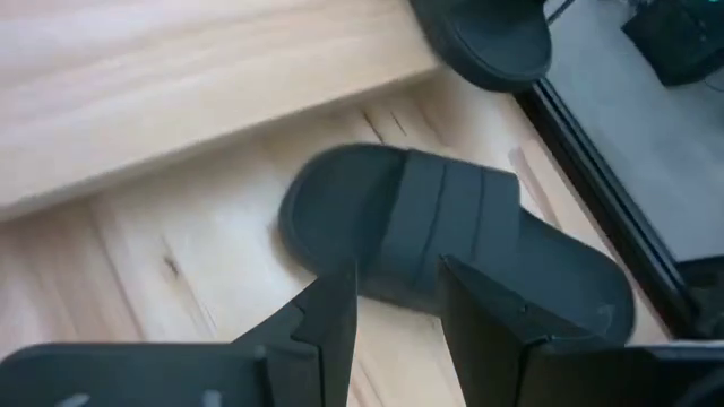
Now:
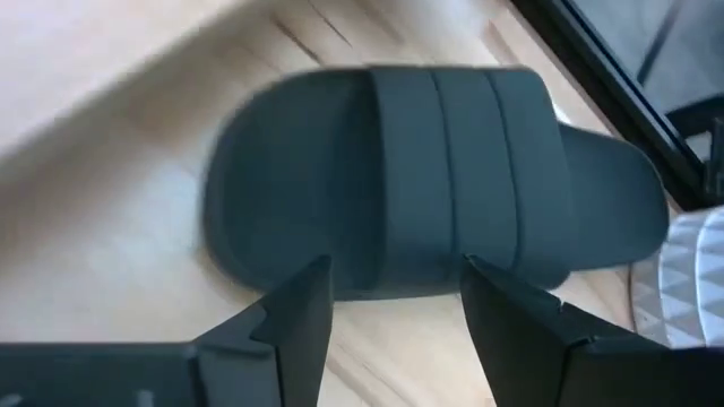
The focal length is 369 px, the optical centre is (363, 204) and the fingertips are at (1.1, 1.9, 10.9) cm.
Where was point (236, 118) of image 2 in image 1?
[317, 158]
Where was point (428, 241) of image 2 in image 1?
[405, 256]
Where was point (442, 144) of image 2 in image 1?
[435, 201]
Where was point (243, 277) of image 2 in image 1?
[296, 250]
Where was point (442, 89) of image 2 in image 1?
[447, 173]
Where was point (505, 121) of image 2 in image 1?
[482, 200]
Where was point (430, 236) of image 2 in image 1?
[408, 254]
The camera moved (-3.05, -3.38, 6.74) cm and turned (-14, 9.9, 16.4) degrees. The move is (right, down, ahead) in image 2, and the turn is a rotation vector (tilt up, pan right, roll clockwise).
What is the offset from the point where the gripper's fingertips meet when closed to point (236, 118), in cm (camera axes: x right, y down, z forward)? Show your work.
Same point in image 1: (317, 158)
Lens distortion: small
Corrected for the turn = (317, 158) rotated by (14, -9.9, -16.4) degrees = (220, 85)
Shift in y = 85 − 118 = -33 px
Pixels from centre = 85 − 204 = -119 px
Depth = (focal length × move down − pixels from centre × move ahead) ÷ shift = (369 × (-3.38) − (-119) × 6.74) ÷ (-33) = (-1247.22 − (-802.06)) ÷ (-33) = -445.16 ÷ (-33) = 13.5 cm
Right of the camera = (x − centre x) × depth ÷ focal length = (236 − 363) × 13.5 ÷ 369 = -4.6 cm
Down from the camera = (y − centre y) × depth ÷ focal length = (118 − 204) × 13.5 ÷ 369 = -3.1 cm
Offset = (right, down, depth) − fingertips = (-4.6, -3.1, 13.5) − (1.1, 1.9, 10.9) = (-5.7, -5.0, 2.6) cm
Between the fingers? no
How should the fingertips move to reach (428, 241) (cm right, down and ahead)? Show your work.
Same point in image 1: (405, 256)
Lens distortion: small
Corrected for the turn = (405, 256) rotated by (14, -9.9, -16.4) degrees = (342, 162)
Shift in x = 342 − 428 = -86 px
Pixels from centre = 342 − 363 = -21 px
Depth = (focal length × move right − pixels from centre × move ahead) ÷ shift = (369 × (-3.05) − (-21) × 6.74) ÷ (-86) = (-1125.45 − (-141.54)) ÷ (-86) = -983.91 ÷ (-86) = 11.4 cm
Right of the camera = (x − centre x) × depth ÷ focal length = (428 − 363) × 11.4 ÷ 369 = 2.0 cm
Down from the camera = (y − centre y) × depth ÷ focal length = (241 − 204) × 11.4 ÷ 369 = 1.1 cm
Offset = (right, down, depth) − fingertips = (2.0, 1.1, 11.4) − (1.1, 1.9, 10.9) = (0.9, -0.8, 0.5) cm
Between the fingers? maybe
